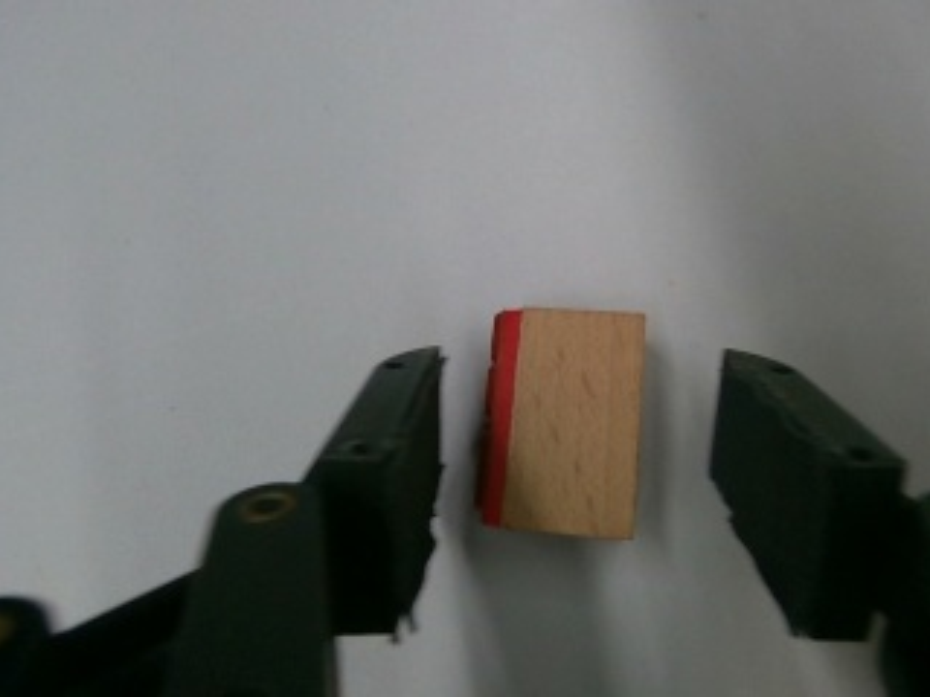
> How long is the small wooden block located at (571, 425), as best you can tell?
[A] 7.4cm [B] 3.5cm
B
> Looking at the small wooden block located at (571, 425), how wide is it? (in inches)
0.9in.
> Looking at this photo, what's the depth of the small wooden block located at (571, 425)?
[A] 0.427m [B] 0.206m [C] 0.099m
C
